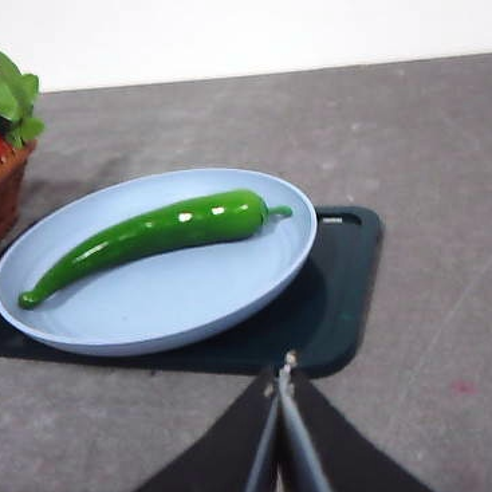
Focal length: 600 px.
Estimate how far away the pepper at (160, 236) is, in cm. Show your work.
Real span ≈ 14.5 cm
Edges: (43, 275), (265, 202)
Apparent span = sqrt((265 - 43)^2 + (275 - 202)^2) = 234 px
Distance = focal length * real span / apparent span = 600 * 14.5 / 234 = 37.2 cm
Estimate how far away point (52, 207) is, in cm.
50.7
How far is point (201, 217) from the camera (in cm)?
39.3
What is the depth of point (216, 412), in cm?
29.3
